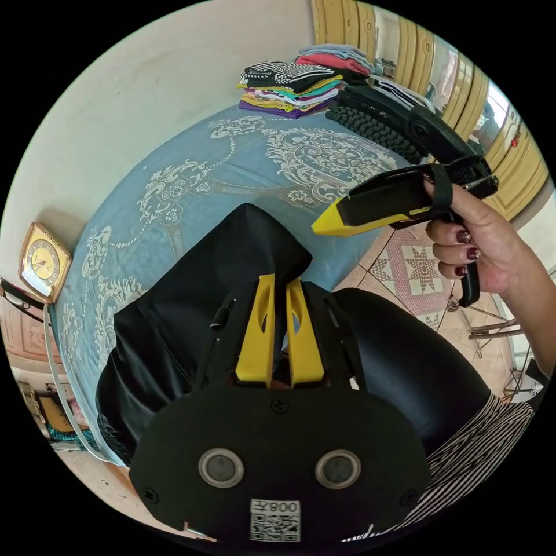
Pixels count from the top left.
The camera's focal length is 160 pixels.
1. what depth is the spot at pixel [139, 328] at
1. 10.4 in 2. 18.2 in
1
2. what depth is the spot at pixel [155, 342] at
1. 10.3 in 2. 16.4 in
1
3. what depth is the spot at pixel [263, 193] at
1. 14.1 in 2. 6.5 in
1
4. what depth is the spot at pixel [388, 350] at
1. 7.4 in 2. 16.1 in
1
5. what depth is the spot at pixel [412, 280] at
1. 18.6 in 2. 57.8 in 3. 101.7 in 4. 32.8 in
4
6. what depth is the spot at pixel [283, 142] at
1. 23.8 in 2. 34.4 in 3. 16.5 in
3
